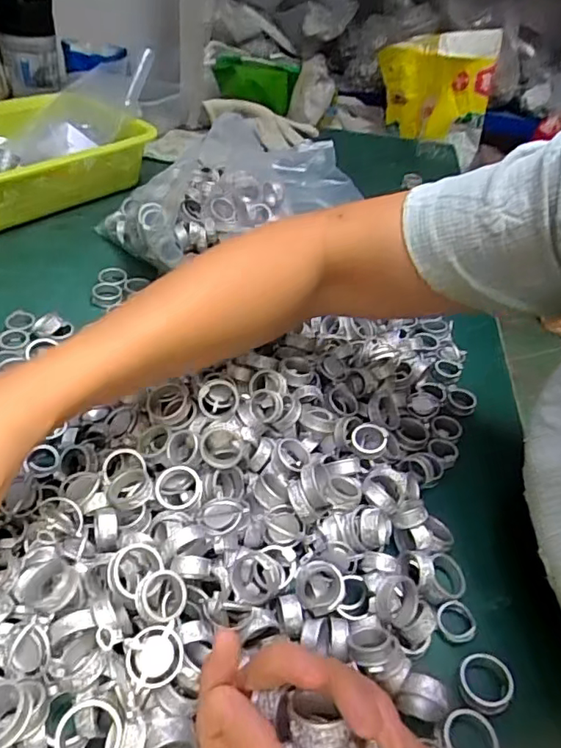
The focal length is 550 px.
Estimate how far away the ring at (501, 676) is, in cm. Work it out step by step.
Opposite edges: (486, 653), (486, 714)
Physical size ≈ 3.3 cm
Apparent size = 714 - 653 = 61 px
Distance from the camera = focal length * physical size / apparent size = 550 * 3.3 / 61 = 29.8 cm
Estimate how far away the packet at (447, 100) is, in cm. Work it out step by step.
Opposite edges: (461, 31), (461, 171)
Physical size ≈ 40.1 cm
Apparent size = 171 - 31 = 140 px
Distance from the camera = focal length * physical size / apparent size = 550 * 40.1 / 140 = 157.5 cm
